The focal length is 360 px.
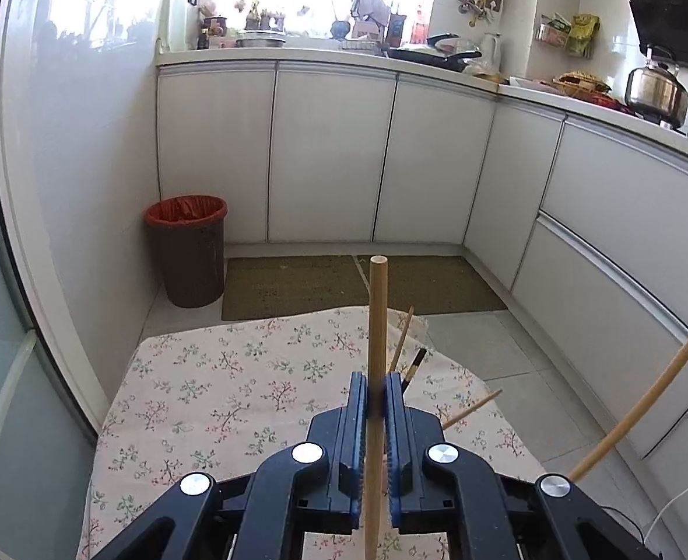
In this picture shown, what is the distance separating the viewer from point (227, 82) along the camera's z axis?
0.99 meters

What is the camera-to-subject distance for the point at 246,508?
6.1 cm

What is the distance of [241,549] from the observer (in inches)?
1.96

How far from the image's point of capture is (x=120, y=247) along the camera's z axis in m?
0.82

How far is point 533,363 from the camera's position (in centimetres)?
99.5

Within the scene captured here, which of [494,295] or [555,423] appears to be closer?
[555,423]

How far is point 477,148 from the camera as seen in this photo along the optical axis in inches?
49.33

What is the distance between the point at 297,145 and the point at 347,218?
1.120 ft

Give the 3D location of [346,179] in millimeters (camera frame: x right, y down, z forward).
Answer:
(6, -358, 1254)

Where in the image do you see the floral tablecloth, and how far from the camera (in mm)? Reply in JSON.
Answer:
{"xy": [214, 398], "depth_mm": 498}

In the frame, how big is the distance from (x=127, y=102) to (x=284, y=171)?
594 mm

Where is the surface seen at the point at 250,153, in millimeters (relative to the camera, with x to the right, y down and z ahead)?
(-321, -424, 1137)

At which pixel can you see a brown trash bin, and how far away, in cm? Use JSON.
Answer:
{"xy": [188, 252], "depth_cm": 98.7}

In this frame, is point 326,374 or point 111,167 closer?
point 326,374

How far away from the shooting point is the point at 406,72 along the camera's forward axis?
1.07 metres

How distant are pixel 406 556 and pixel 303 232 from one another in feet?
3.80

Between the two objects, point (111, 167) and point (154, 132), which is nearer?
point (111, 167)

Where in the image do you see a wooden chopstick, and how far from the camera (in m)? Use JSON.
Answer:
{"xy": [376, 381], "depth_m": 0.121}

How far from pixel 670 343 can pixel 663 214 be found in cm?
29.2

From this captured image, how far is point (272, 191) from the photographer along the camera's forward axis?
122.6cm
